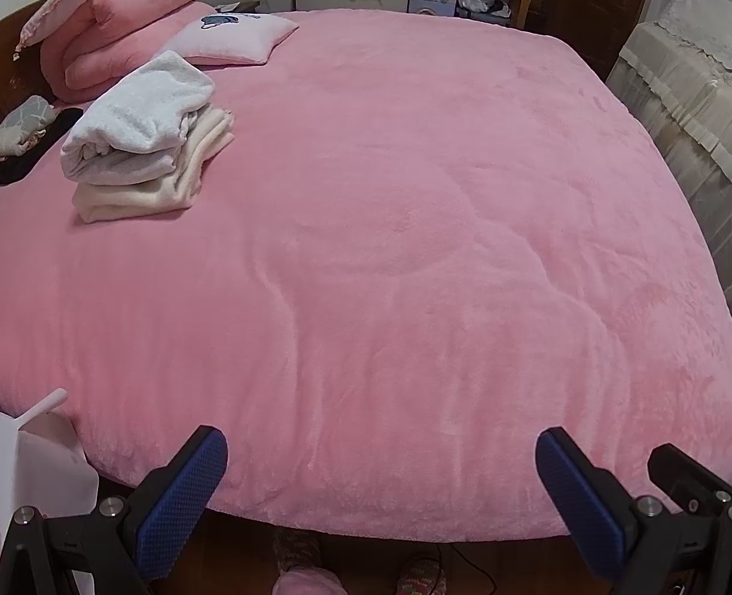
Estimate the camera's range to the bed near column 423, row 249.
57.2 cm

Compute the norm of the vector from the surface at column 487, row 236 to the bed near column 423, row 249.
12.1 cm

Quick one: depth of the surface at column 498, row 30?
128.8 cm

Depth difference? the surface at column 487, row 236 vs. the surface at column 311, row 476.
20.4 cm

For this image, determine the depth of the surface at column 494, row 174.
69.6 cm

